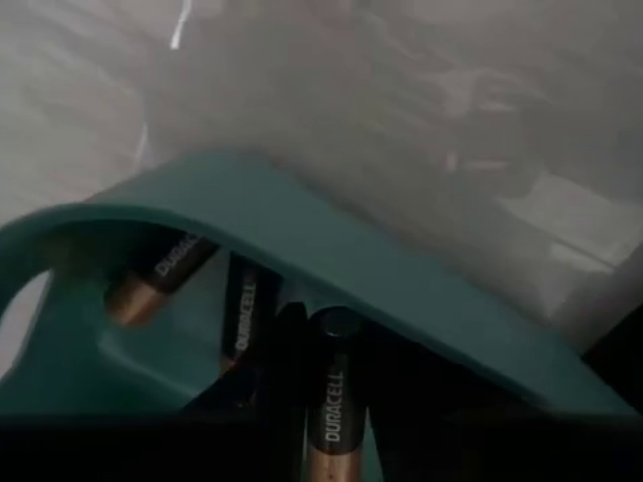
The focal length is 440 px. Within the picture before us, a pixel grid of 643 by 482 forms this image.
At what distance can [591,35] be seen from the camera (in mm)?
93

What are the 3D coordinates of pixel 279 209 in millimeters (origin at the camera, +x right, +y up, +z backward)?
(-8, 6, -85)

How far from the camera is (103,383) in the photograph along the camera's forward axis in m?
0.12

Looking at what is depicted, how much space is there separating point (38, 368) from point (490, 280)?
0.404 feet

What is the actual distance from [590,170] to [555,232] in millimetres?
17

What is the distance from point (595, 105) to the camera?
0.10 meters

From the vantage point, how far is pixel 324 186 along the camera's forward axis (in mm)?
112

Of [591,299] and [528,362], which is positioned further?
[591,299]

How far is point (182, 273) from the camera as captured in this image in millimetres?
110

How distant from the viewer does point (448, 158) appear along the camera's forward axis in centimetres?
10.7

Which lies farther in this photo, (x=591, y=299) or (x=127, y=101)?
(x=591, y=299)

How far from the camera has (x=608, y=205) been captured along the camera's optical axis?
0.364 ft

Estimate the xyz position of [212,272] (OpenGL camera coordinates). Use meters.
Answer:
(-0.031, -0.009, -0.123)

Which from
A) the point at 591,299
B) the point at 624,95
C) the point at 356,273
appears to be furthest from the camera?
the point at 591,299

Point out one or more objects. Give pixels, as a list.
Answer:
- green tray (23, 268)

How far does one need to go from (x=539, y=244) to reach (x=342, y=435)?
0.07 m

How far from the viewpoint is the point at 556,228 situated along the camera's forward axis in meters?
0.12

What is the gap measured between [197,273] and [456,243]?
72 millimetres
